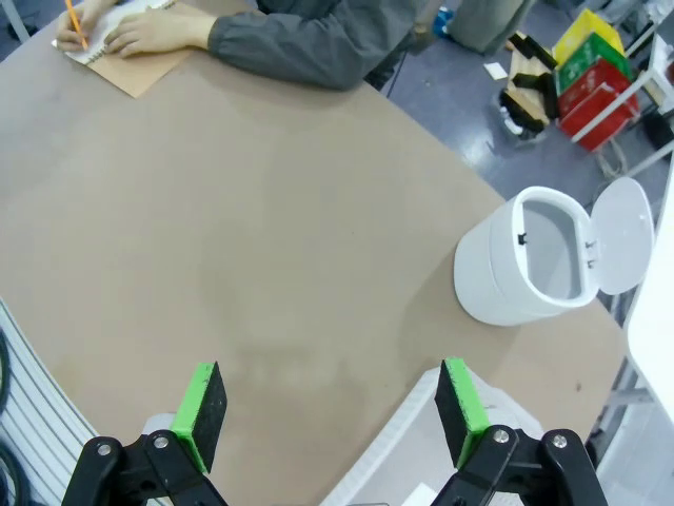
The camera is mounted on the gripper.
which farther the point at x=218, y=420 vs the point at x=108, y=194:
point at x=108, y=194
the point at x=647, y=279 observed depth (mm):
551
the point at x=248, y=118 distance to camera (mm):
488
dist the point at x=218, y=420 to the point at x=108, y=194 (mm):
421
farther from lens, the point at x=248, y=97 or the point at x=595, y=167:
point at x=595, y=167
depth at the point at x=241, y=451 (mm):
375
